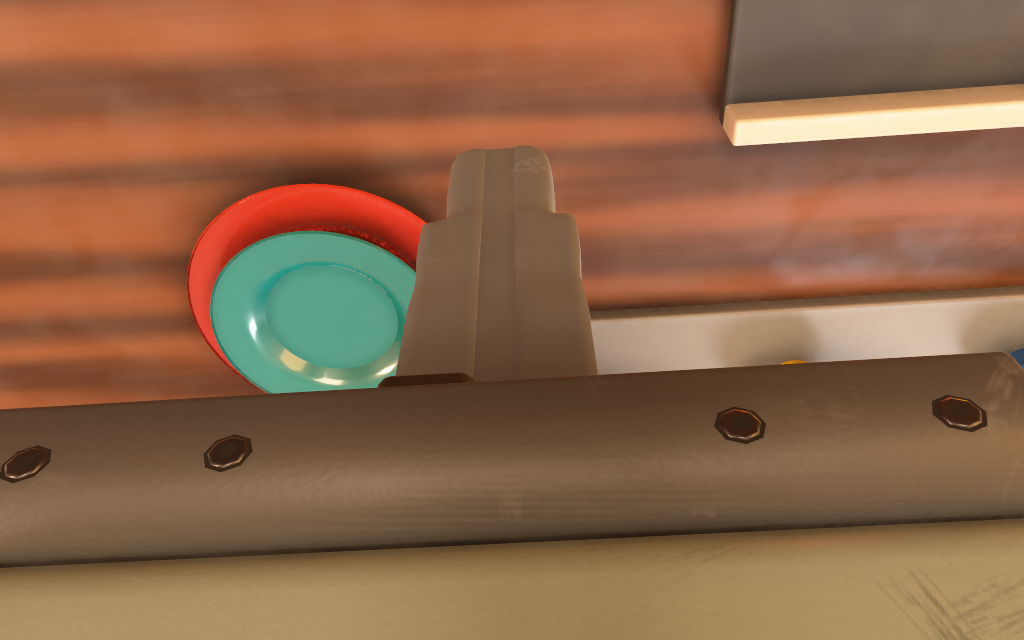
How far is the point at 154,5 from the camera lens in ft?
1.016

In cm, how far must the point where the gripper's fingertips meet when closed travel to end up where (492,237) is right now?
3.7

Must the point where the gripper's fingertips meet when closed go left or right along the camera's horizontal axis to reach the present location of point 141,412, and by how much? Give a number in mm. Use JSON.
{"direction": "left", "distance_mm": 38}

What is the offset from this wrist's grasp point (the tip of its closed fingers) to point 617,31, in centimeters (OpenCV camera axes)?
(4.7, -9.5, 15.6)

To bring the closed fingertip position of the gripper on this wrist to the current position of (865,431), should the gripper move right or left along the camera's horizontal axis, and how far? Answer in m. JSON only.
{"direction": "right", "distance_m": 0.035}

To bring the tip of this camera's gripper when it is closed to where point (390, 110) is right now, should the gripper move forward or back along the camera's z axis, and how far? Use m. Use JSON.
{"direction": "forward", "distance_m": 0.177}

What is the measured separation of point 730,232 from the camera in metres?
0.379

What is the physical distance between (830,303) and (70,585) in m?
0.397

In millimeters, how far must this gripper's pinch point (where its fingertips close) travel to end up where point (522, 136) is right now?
194

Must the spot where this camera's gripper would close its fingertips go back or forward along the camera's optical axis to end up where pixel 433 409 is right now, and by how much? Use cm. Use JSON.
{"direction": "back", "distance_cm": 8.5}

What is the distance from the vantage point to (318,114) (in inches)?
13.36

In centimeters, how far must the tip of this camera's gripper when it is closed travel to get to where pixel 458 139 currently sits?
19.6

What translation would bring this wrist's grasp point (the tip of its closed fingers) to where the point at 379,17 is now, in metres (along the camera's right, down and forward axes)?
(-0.054, -0.099, 0.152)

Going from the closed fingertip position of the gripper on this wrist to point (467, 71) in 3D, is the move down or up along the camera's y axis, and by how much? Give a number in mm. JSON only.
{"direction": "up", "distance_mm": 81}

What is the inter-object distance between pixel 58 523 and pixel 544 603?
4.6 centimetres

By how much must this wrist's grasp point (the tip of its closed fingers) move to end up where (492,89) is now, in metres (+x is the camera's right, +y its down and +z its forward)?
(-0.007, -0.075, 0.171)

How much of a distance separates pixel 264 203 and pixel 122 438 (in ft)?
0.961

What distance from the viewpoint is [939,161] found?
35.6cm

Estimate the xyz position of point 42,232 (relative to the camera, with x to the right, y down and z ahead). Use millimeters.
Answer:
(-239, -45, 377)

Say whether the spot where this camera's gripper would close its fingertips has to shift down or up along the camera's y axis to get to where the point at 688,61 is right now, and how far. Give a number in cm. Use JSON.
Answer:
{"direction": "up", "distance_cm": 8.5}
